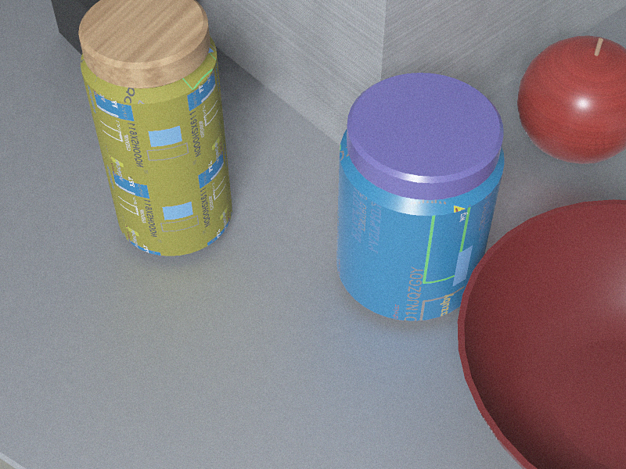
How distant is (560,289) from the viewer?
0.49 meters

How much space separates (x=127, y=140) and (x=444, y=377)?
0.19m

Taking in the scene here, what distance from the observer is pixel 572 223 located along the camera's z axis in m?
0.48

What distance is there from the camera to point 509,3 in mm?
550

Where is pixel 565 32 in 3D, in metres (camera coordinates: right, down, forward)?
(0.162, -0.130, 0.622)

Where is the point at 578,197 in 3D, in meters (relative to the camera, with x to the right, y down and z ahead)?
(0.151, -0.021, 0.551)

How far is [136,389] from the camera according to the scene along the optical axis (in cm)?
47.2

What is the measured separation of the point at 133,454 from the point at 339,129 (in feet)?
0.73

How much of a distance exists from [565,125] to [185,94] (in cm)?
21.4

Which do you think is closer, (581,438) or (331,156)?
(581,438)

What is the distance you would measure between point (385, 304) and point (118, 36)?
0.18 m

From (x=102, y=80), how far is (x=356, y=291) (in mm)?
162

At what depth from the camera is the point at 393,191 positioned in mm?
424

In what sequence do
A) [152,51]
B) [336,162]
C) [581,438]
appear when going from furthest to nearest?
[336,162] → [581,438] → [152,51]

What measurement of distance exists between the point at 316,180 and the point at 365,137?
0.13 metres

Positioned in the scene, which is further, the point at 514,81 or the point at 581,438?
the point at 514,81

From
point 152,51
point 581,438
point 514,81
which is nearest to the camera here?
point 152,51

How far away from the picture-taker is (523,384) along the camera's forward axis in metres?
0.47

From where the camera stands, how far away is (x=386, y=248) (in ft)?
1.48

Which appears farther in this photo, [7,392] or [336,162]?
[336,162]

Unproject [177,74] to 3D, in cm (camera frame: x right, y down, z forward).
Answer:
(-6.0, -7.1, 42.8)

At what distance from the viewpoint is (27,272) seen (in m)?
0.52

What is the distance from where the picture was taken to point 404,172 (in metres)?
0.42
